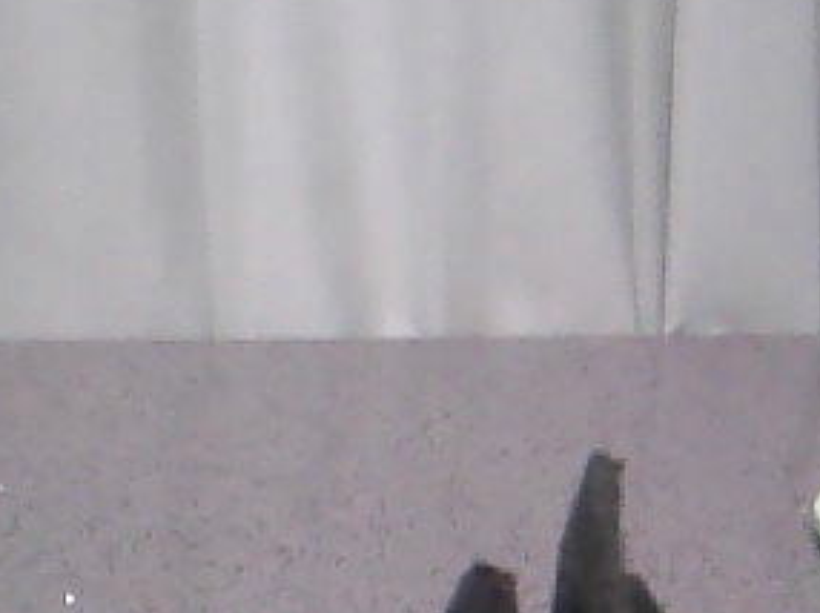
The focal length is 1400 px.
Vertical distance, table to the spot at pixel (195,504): 0.0 cm
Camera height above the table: 27.1 cm
